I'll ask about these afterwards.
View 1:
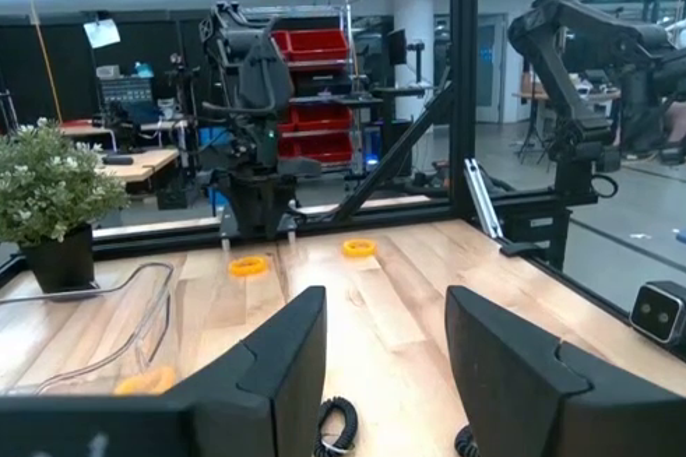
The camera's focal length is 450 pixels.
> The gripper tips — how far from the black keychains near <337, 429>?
26.8 cm
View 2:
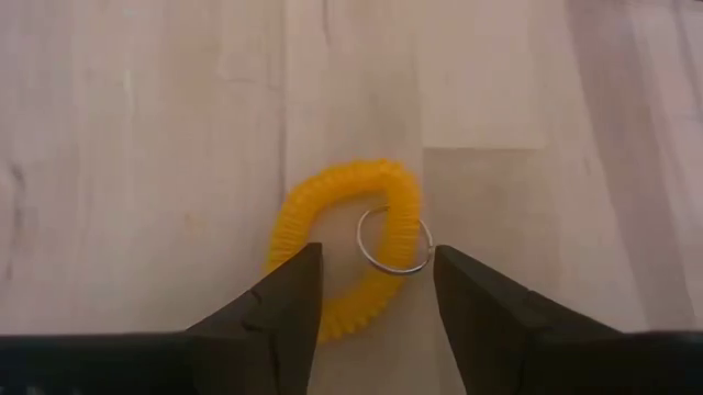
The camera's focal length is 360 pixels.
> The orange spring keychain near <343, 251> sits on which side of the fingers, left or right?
left
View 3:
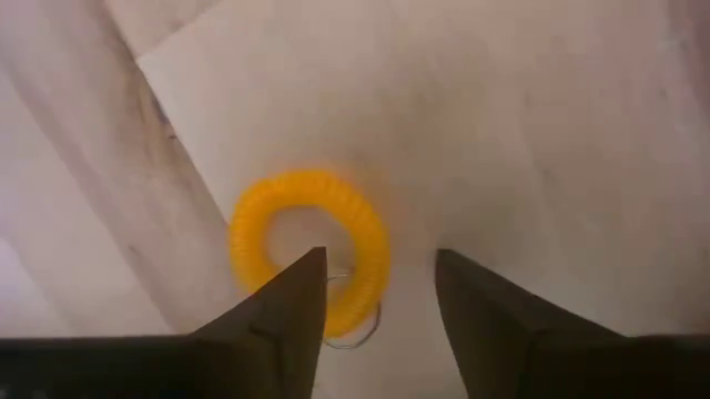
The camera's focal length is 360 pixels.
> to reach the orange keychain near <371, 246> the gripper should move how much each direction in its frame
left: 0.5 cm, up: 0.6 cm, back: 0.0 cm
